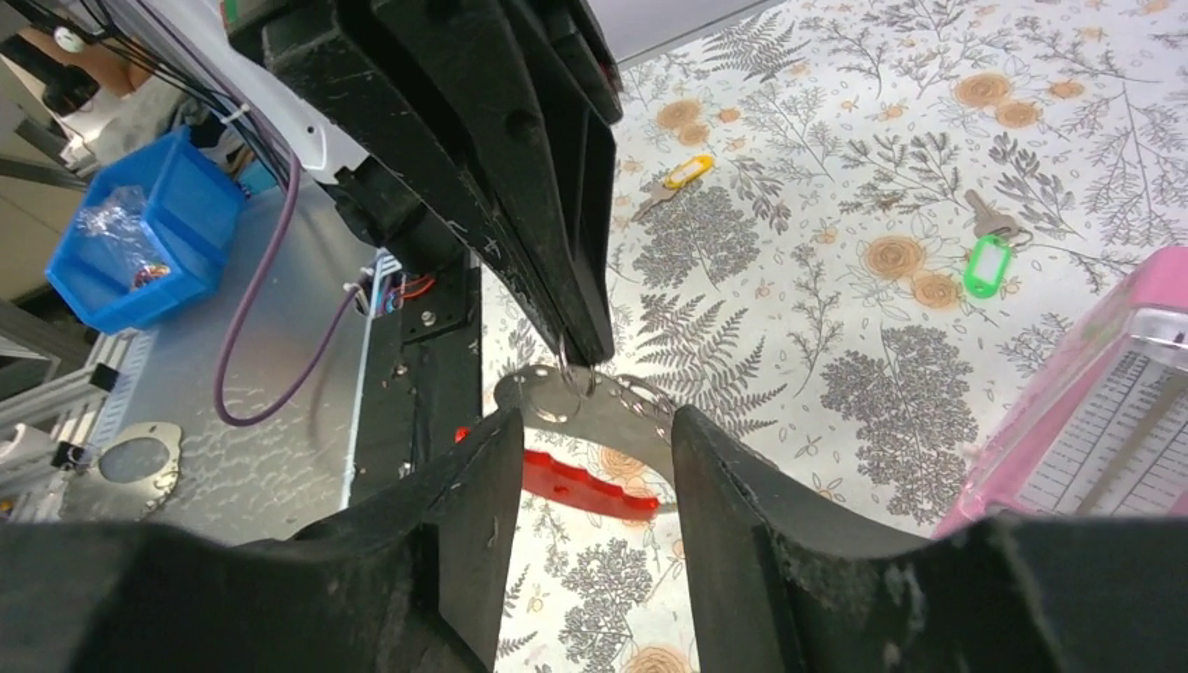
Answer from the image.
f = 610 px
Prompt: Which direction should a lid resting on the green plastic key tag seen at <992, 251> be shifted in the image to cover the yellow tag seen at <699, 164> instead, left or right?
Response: Left.

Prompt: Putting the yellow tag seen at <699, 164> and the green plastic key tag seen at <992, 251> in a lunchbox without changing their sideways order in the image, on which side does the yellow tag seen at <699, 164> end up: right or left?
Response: Left.

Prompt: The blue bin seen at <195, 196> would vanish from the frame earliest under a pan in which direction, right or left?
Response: Right.

